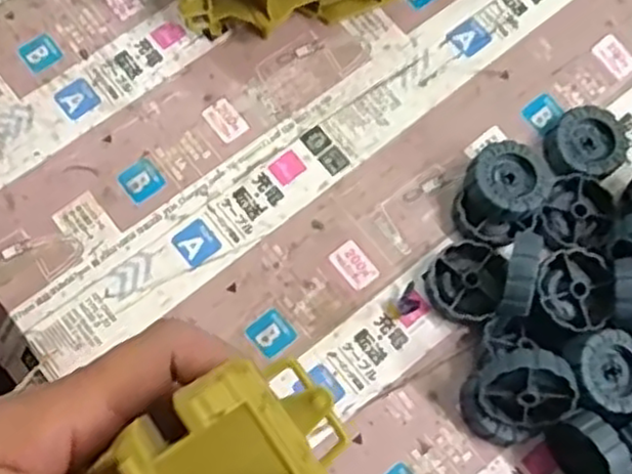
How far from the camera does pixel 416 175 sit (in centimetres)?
39.2

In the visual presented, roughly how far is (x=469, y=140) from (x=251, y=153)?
0.379ft

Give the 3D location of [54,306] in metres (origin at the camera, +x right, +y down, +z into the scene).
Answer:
(-0.129, 0.034, 0.341)

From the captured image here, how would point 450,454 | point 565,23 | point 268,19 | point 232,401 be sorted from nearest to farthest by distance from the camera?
point 232,401
point 450,454
point 268,19
point 565,23

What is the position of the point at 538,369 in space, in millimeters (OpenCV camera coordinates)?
(94, 58, 324)

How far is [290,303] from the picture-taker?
1.186 ft

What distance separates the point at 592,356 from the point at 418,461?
91 millimetres

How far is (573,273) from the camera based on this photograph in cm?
37.0

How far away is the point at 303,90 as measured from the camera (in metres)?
0.399

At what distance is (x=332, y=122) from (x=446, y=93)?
0.211 feet

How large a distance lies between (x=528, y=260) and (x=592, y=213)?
0.064 meters

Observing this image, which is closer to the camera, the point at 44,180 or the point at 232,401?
the point at 232,401

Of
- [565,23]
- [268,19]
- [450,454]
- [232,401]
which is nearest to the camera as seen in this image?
[232,401]

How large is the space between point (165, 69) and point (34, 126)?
77 millimetres

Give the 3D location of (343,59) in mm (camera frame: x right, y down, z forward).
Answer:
(13, -96, 410)

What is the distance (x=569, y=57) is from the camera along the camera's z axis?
0.430m

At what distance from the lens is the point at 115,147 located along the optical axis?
37.4cm

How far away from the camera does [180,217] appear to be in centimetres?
36.6

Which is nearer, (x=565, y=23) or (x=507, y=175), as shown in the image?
(x=507, y=175)

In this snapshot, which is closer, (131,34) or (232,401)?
(232,401)

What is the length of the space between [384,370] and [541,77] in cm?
18.6

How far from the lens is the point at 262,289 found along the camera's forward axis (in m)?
0.362

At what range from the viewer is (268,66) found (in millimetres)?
403
